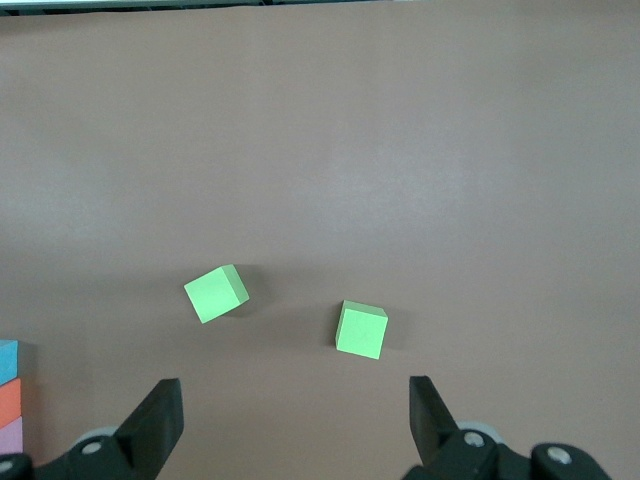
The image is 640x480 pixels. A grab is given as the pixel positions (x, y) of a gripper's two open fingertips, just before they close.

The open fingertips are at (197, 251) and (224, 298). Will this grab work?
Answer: No

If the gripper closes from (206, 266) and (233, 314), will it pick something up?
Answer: Yes

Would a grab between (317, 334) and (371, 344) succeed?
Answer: No

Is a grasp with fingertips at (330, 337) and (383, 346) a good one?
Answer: Yes

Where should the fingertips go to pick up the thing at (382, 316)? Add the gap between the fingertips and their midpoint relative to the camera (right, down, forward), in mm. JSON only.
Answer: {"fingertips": [[333, 321], [387, 333]], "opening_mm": 81, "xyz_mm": [55, 124, 561]}

